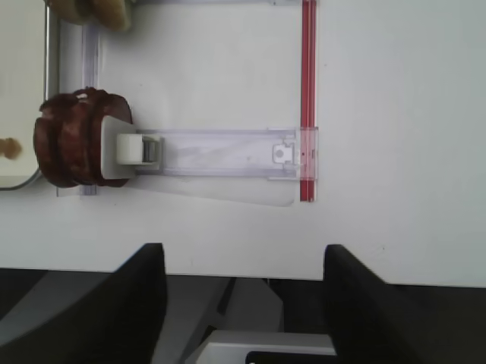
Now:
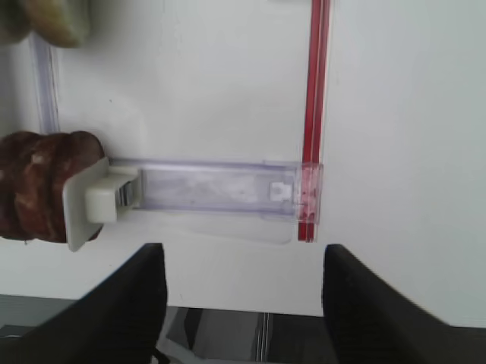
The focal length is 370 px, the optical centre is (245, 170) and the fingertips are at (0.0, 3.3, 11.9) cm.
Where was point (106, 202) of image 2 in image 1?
[134, 144]
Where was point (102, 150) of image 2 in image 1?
[131, 117]
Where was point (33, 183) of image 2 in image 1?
[78, 114]
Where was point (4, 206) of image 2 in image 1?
[49, 139]
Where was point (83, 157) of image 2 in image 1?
[117, 111]
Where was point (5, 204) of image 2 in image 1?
[50, 137]
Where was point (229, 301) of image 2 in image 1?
[237, 267]
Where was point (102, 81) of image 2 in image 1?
[136, 68]
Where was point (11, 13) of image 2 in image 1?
out of view
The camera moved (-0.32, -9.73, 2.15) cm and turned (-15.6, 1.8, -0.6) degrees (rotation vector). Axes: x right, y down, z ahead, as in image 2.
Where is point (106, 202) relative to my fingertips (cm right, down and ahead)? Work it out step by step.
In image 1: (134, 144)
Lens distortion: small
Without the rotation = (134, 144) rotated by (15.6, -1.8, 0.6) degrees = (115, 36)
Shift in y = 36 - 202 = -166 px
Pixels from centre = 36 - 170 = -134 px
Depth = (focal length · move down - pixels from centre · move ahead) / shift = (370 · (-9.73) - (-134) · 2.15) / (-166) = (-3600.1 - (-288.1)) / (-166) = -3312 / (-166) = 20.0 cm
Right of the camera = (x - centre x) · depth / focal length = (106 - 245) · 20.0 / 370 = -7.5 cm
Down from the camera = (y - centre y) · depth / focal length = (202 - 170) · 20.0 / 370 = 1.7 cm
Offset = (right, down, depth) - fingertips = (-7.5, 1.7, 20.0) - (0.0, 3.3, 11.9) = (-7.5, -1.6, 8.1) cm
Is that point where the fingertips would close? no
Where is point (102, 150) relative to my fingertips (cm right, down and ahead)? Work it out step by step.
In image 1: (131, 117)
Lens distortion: small
Without the rotation = (131, 117) rotated by (15.6, -1.8, 0.6) degrees = (109, 5)
Shift in y = 5 - 150 = -145 px
Pixels from centre = 5 - 170 = -165 px
Depth = (focal length · move down - pixels from centre · move ahead) / shift = (370 · (-9.73) - (-165) · 2.15) / (-145) = (-3600.1 - (-354.75)) / (-145) = -3245.35 / (-145) = 22.4 cm
Right of the camera = (x - centre x) · depth / focal length = (102 - 245) · 22.4 / 370 = -8.7 cm
Down from the camera = (y - centre y) · depth / focal length = (150 - 170) · 22.4 / 370 = -1.2 cm
Offset = (right, down, depth) - fingertips = (-8.7, -1.2, 22.4) - (0.0, 3.3, 11.9) = (-8.7, -4.5, 10.5) cm
Is that point where the fingertips would close? no
